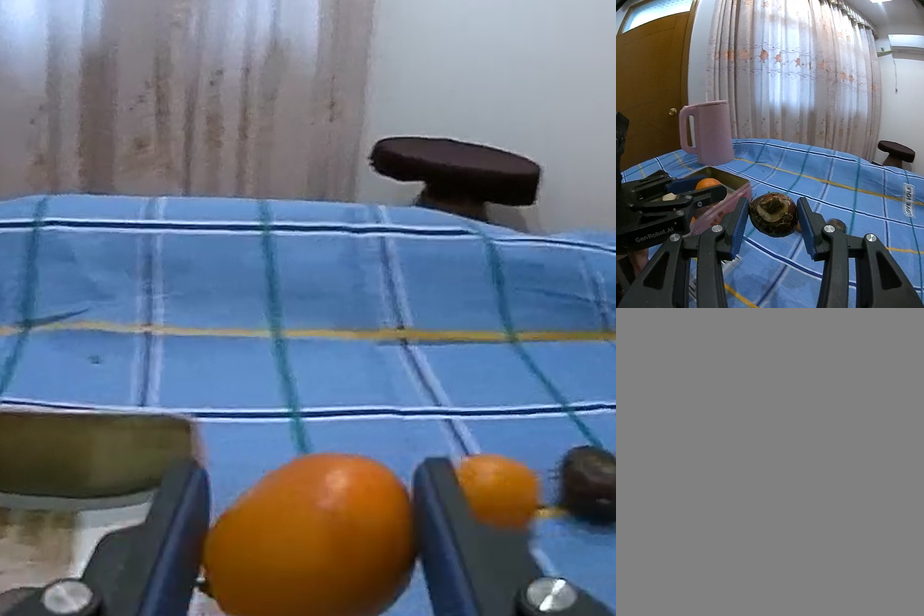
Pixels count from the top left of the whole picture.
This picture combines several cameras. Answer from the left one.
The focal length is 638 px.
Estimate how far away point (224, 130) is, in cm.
174.8
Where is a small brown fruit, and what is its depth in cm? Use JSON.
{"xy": [592, 484], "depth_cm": 25.1}
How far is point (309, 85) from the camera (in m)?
2.096
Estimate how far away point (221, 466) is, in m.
0.275
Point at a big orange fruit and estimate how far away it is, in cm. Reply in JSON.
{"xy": [313, 545], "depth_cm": 10.0}
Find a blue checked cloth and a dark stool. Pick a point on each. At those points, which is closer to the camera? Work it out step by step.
Blue checked cloth: pixel (328, 373), depth ≈ 35.6 cm
Dark stool: pixel (454, 171), depth ≈ 202.1 cm
Compare the depths: 35.6 < 202.1
Closer: blue checked cloth
